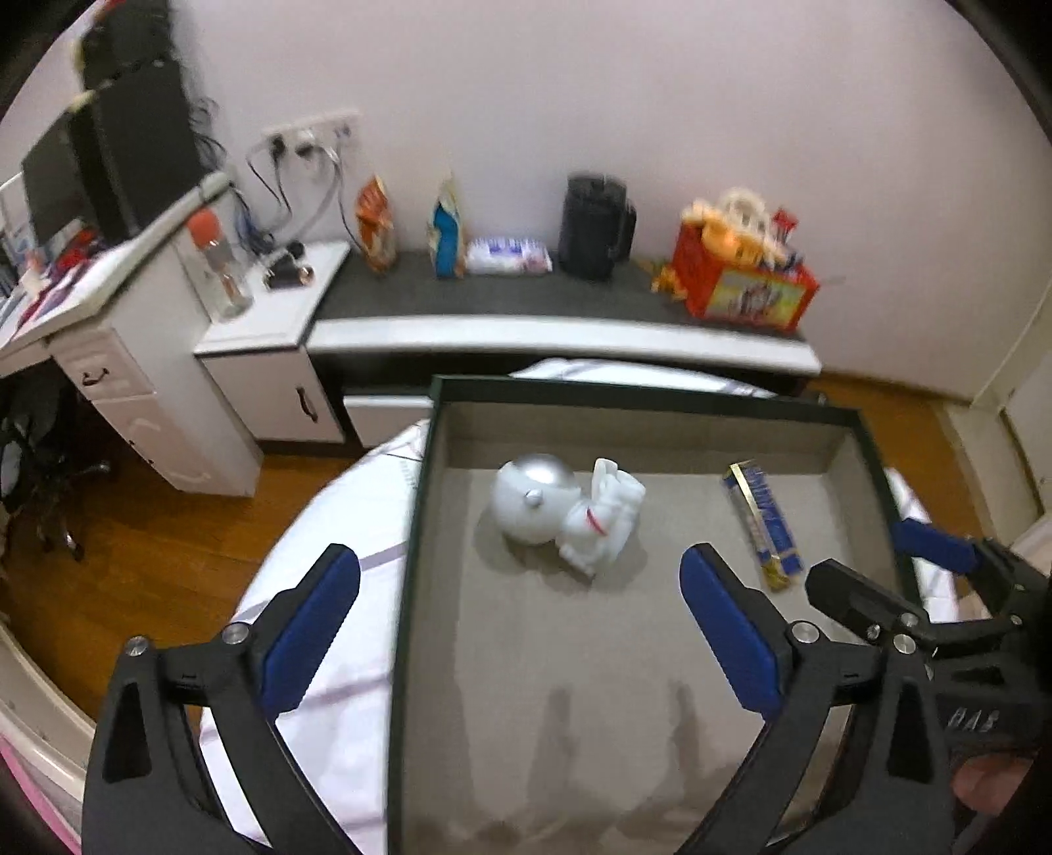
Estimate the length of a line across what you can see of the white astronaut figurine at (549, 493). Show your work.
True size ≈ 6.6 cm
Opposite edges: (500, 469), (630, 533)
Apparent size = √((630 − 500)² + (533 − 469)²) = 145 px
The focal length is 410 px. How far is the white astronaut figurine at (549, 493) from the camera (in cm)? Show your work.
Distance from the camera = focal length × true size ÷ apparent size = 410 × 6.6 ÷ 145 = 18.7 cm
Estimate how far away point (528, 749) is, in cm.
14.7
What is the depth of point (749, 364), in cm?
77.4
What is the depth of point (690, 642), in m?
0.178
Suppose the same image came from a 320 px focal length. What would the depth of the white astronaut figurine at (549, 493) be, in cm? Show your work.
Distance from the camera = focal length × true size ÷ apparent size = 320 × 6.6 ÷ 145 = 14.6 cm
